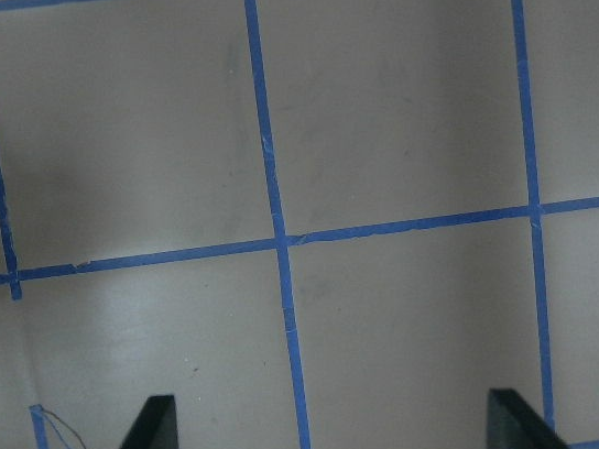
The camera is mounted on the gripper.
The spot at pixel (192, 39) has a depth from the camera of 0.45 m.
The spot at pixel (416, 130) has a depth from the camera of 0.47 m.
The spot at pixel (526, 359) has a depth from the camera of 0.50 m.
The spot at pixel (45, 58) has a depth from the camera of 0.44 m.
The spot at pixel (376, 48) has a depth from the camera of 0.46 m.
